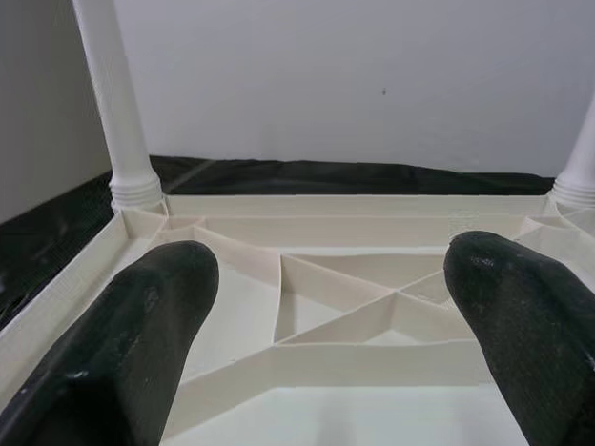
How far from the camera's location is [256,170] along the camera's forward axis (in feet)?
1.927

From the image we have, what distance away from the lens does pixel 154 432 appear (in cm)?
6.9

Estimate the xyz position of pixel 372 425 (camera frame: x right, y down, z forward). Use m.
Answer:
(0.041, 0.110, 0.204)

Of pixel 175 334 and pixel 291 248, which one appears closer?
pixel 175 334

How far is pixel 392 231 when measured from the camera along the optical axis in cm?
36.4

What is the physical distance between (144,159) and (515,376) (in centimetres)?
37.7

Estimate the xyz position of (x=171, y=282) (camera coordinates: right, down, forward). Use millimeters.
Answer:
(-25, 12, 76)

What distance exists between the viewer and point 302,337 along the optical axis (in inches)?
9.17

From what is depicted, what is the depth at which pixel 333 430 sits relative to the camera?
0.662 ft

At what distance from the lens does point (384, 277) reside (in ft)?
0.988

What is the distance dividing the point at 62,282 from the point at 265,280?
151 millimetres

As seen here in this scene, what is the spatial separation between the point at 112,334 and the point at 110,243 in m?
0.320

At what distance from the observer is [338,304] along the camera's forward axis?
285 millimetres

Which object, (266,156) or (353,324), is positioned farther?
(266,156)

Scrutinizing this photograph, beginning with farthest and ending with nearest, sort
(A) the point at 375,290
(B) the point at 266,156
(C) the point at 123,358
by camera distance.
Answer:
(B) the point at 266,156 > (A) the point at 375,290 > (C) the point at 123,358

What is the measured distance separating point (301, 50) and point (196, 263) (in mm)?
593

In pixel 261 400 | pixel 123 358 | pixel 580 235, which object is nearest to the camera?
pixel 123 358

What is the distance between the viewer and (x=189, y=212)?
397 millimetres

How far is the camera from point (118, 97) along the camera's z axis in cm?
35.2

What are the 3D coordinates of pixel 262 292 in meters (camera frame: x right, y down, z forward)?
(-0.027, 0.054, 0.299)

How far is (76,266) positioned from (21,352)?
0.274 ft
